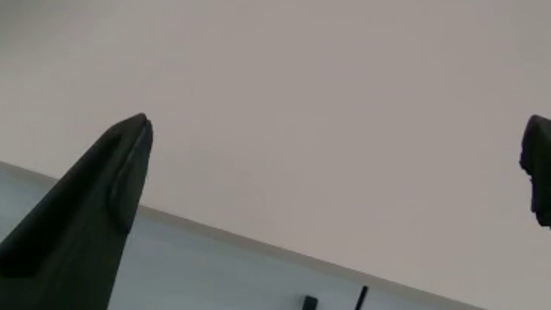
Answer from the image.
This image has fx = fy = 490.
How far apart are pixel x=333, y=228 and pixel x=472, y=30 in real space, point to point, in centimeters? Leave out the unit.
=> 31.5
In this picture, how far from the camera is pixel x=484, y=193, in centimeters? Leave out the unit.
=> 38.1
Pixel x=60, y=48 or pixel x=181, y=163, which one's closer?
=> pixel x=181, y=163
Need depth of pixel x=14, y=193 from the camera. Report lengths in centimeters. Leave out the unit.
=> 45.3
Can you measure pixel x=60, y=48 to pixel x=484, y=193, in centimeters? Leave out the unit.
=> 40.3
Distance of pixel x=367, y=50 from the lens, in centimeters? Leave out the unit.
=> 49.5
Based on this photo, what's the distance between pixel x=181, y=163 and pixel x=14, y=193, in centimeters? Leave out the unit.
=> 17.4
